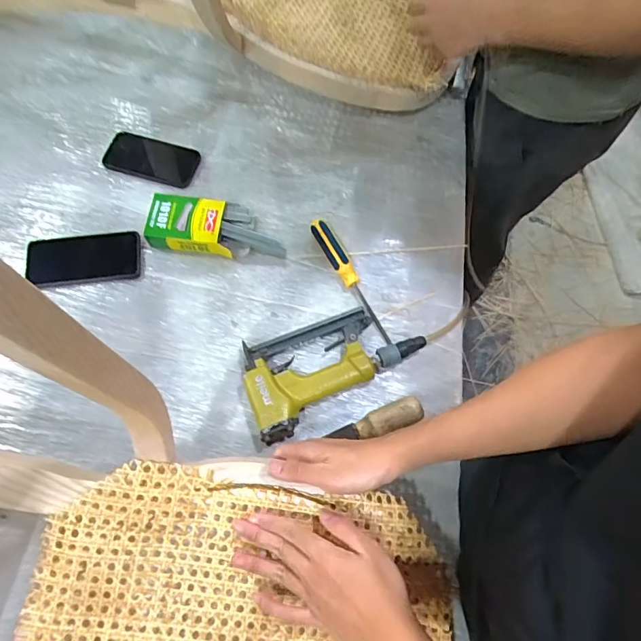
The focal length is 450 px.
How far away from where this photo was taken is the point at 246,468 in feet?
1.579

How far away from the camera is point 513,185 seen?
30.43 inches

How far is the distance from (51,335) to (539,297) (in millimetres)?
1552

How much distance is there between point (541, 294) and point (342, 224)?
42.72 inches

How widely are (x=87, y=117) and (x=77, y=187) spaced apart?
134 mm

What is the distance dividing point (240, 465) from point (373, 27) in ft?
2.458

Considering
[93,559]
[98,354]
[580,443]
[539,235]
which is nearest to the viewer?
[98,354]

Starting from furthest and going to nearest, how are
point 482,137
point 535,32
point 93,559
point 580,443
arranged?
point 482,137 > point 535,32 > point 93,559 > point 580,443

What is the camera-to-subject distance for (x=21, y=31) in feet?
2.634

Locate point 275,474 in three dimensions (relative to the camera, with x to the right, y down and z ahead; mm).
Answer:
(-46, 157, 465)

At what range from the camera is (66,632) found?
17.35 inches

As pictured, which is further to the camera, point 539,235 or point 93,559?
point 539,235

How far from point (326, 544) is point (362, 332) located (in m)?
0.297

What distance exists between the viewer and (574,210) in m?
1.625

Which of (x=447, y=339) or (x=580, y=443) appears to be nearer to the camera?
(x=580, y=443)

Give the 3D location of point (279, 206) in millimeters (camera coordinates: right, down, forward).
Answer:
(-64, -179, 713)

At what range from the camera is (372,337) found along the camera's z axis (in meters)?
0.650

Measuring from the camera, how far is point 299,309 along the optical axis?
2.180 ft

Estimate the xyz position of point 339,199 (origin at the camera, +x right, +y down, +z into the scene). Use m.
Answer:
(0.031, -0.194, 0.726)

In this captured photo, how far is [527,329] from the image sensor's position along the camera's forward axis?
1.476 metres

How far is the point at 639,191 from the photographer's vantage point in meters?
1.644

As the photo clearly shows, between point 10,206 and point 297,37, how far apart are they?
51.7 cm
